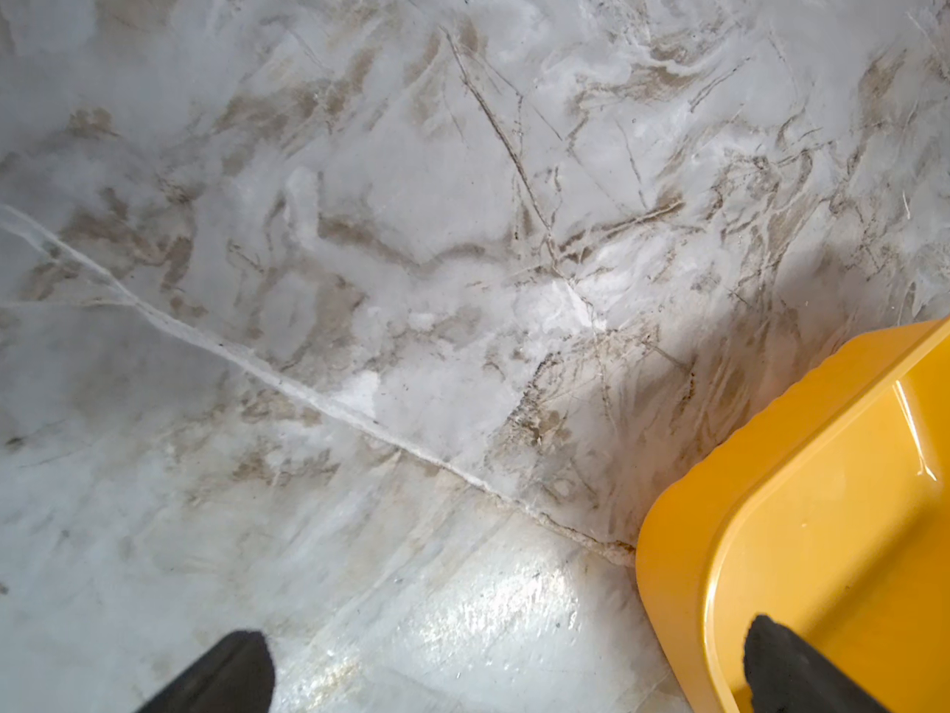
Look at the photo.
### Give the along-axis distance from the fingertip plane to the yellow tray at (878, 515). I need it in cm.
roughly 17.5cm

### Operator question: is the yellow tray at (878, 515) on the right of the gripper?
yep

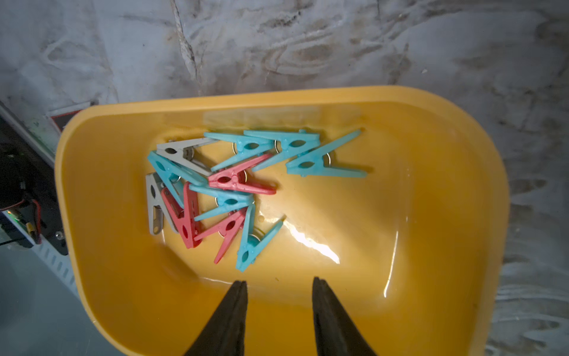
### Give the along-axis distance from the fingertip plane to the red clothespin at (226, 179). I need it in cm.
roughly 8.4cm

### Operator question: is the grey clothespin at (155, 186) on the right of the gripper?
nope

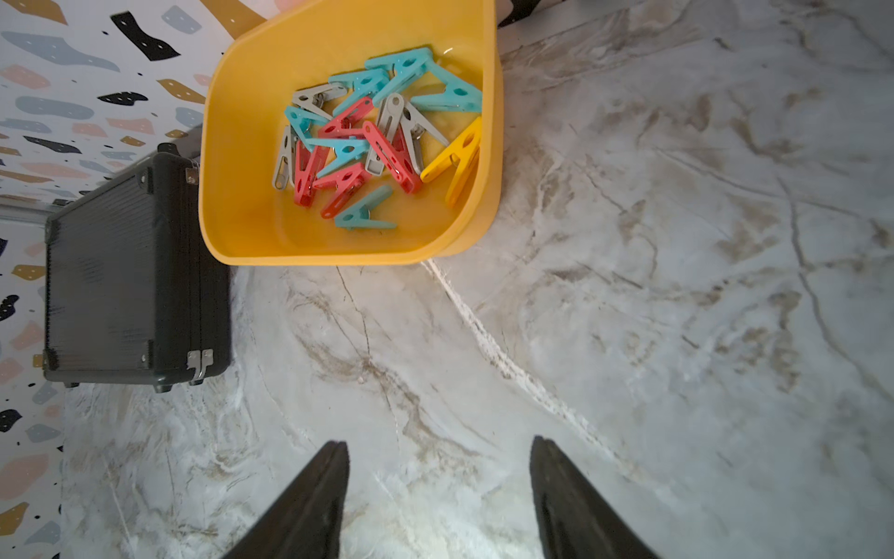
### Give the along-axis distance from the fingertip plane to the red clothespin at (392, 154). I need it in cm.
roughly 17.4cm

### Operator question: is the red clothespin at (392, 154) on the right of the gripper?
nope

